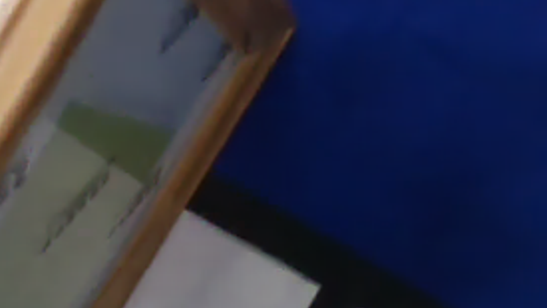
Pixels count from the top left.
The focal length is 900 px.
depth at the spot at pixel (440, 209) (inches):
17.3
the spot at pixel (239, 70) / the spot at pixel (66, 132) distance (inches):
7.3
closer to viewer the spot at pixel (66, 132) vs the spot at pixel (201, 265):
spot at pixel (66, 132)
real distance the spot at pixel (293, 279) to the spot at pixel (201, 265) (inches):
1.7
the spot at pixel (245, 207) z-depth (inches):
16.8
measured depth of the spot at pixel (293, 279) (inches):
17.0
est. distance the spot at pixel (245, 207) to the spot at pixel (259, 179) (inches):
0.6
